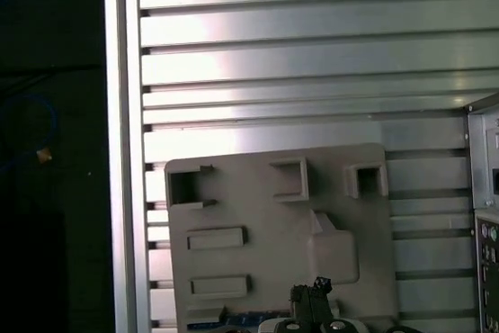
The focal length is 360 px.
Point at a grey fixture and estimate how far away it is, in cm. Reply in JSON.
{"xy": [269, 210], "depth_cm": 35.0}
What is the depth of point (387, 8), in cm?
35.7
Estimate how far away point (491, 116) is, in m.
0.328
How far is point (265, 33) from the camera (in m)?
0.362
